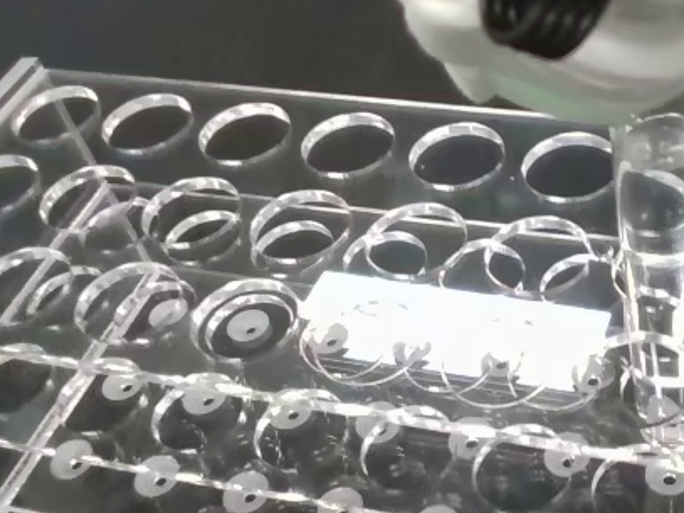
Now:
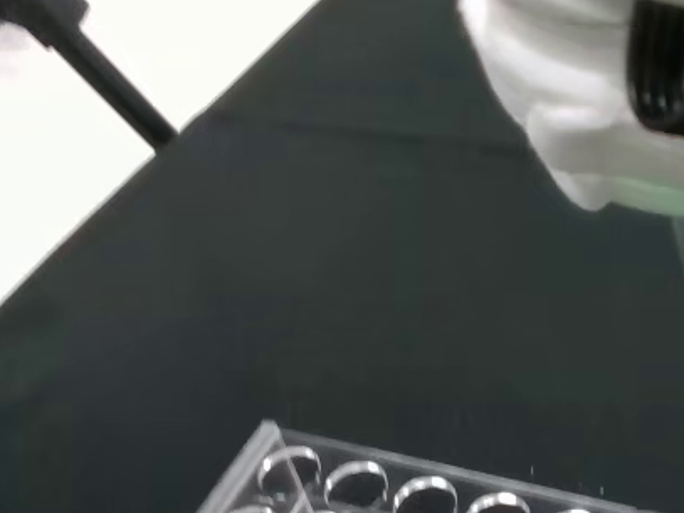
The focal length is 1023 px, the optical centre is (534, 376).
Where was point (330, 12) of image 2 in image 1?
out of view
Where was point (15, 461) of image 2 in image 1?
out of view
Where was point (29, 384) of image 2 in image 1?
out of view
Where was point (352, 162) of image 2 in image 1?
out of view
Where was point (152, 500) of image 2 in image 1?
out of view
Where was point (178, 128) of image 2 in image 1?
out of view
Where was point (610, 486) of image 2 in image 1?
hidden
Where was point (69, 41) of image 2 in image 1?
out of view
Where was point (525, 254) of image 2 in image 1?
out of view
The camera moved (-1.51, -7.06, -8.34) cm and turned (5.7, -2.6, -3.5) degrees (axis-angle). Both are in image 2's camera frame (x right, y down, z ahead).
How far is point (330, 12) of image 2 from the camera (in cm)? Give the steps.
In image 1: out of view, so can't triangulate
Estimated depth ≈ 69.1 cm
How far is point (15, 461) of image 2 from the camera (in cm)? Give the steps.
In image 1: out of view, so can't triangulate
Estimated depth ≈ 43.0 cm
